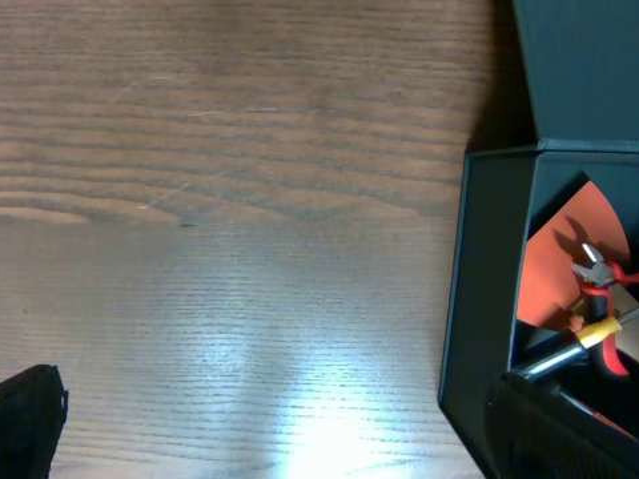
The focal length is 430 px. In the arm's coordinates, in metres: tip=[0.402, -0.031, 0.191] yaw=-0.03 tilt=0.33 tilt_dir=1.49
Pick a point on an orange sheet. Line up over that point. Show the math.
Orange sheet: pixel (585, 221)
Where the gripper would land: (269, 252)
Offset right in the image ≈ 0.202 m
Offset up in the image ≈ 0.025 m
Image right, in the arm's axes = (cos(yaw), sin(yaw)) = (cos(-0.03), sin(-0.03)) = (1.000, -0.030)
Image up, in the arm's axes = (-sin(yaw), cos(yaw)) = (0.030, 1.000)
Move = offset right × image right + offset up × image up = 0.202 × (1.000, -0.030) + 0.025 × (0.030, 1.000) = (0.203, 0.019) m
Target = tip + move = (0.402, -0.031) + (0.203, 0.019) = (0.605, -0.012) m
Distance to move = √(0.203² + 0.019²) = 0.204 m
Lined up before moving (within 0.02 m)? 0.204 ≥ 0.02, so no
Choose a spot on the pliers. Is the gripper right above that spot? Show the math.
Pliers: pixel (606, 273)
Where the gripper would land: (269, 252)
Offset right in the image ≈ 0.202 m
Offset up in the image ≈ -0.004 m
Image right, in the arm's axes = (cos(yaw), sin(yaw)) = (cos(-0.03), sin(-0.03)) = (1.000, -0.030)
Image up, in the arm's axes = (-sin(yaw), cos(yaw)) = (0.030, 1.000)
Move = offset right × image right + offset up × image up = 0.202 × (1.000, -0.030) + (-0.004) × (0.030, 1.000) = (0.202, -0.010) m
Target = tip + move = (0.402, -0.031) + (0.202, -0.010) = (0.604, -0.041) m
Distance to move = √(0.202² + (-0.010)²) = 0.202 m
Lined up (within 0.02 m)? 0.202 ≥ 0.02, so no
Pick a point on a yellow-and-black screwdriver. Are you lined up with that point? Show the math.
Yellow-and-black screwdriver: pixel (570, 351)
Where the gripper would land: (269, 252)
Offset right in the image ≈ 0.186 m
Offset up in the image ≈ -0.053 m
Image right, in the arm's axes = (cos(yaw), sin(yaw)) = (cos(-0.03), sin(-0.03)) = (1.000, -0.030)
Image up, in the arm's axes = (-sin(yaw), cos(yaw)) = (0.030, 1.000)
Move = offset right × image right + offset up × image up = 0.186 × (1.000, -0.030) + (-0.053) × (0.030, 1.000) = (0.184, -0.059) m
Target = tip + move = (0.402, -0.031) + (0.184, -0.059) = (0.586, -0.090) m
Distance to move = √(0.184² + (-0.059)²) = 0.193 m
Lined up (within 0.02 m)? 0.193 ≥ 0.02, so no
